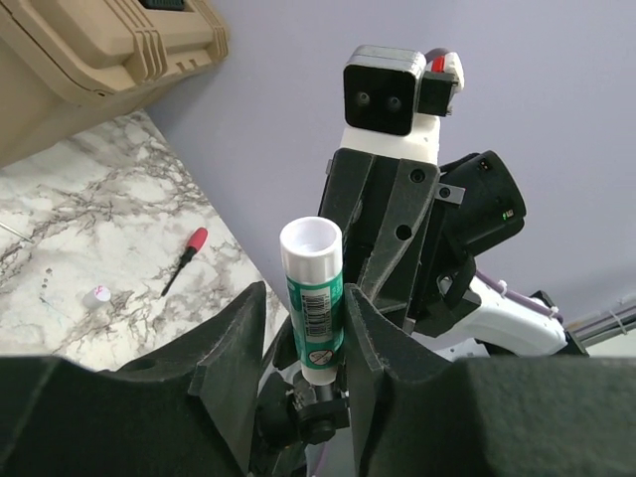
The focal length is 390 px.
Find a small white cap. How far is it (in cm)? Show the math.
Location: (97, 295)
Endpoints: (85, 305), (108, 290)
Apparent span = sqrt((108 - 85)^2 + (305 - 290)^2) = 27 px
True span ≈ 2.9 cm
Distance = focal length * true span / apparent span = 390 * 2.9 / 27 = 41.9 cm
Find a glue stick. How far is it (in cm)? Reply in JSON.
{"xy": [310, 238], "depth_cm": 12.3}
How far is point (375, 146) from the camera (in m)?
0.232
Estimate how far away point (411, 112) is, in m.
0.218
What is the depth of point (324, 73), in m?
0.686
